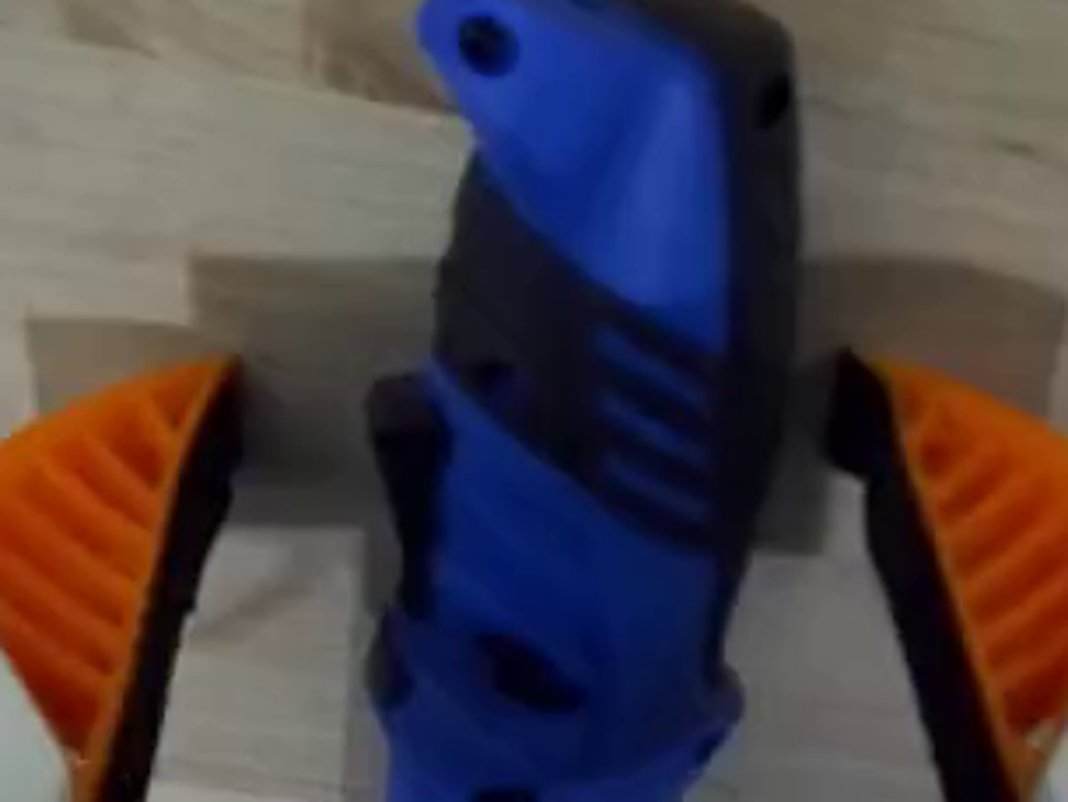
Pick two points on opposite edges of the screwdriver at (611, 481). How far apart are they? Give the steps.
True size ≈ 6.0 cm
Edges: (377, 451), (763, 502)
Size in pixels = √((763 - 377)² + (502 - 451)²) = 389 px
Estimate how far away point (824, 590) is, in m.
0.223
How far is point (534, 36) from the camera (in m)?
0.179
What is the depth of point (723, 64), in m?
0.181
